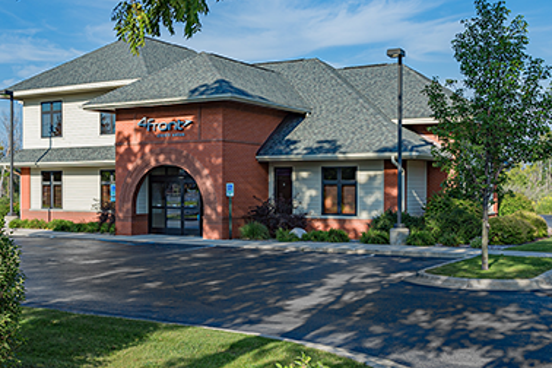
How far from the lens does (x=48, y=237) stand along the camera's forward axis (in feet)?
92.0

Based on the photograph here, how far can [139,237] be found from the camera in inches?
1076

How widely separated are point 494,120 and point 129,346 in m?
10.6

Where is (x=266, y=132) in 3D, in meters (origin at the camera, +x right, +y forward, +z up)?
(-0.47, 28.95, 2.41)

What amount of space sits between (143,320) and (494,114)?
32.4ft

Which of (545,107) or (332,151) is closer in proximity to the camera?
(545,107)

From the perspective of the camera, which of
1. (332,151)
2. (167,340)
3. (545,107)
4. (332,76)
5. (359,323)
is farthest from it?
(332,76)

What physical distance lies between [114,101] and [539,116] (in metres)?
18.6

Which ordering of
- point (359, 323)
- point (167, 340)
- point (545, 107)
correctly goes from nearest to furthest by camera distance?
1. point (167, 340)
2. point (359, 323)
3. point (545, 107)

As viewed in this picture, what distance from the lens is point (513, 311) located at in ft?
37.8

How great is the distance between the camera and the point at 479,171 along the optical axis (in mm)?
15672

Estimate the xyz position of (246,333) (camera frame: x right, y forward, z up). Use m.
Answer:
(-0.45, 9.13, -2.22)

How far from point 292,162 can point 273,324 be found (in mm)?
18201

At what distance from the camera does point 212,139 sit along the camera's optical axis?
85.2 feet

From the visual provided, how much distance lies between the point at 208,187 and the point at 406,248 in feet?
28.5

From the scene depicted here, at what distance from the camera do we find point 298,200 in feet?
91.3

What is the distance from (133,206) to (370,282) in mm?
16478

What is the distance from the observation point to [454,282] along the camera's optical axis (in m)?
14.7

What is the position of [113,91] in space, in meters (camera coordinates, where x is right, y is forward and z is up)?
(-8.21, 30.69, 4.69)

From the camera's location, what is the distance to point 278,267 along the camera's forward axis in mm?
17514

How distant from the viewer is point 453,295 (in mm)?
13235

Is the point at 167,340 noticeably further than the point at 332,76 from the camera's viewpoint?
No

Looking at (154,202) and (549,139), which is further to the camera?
(154,202)
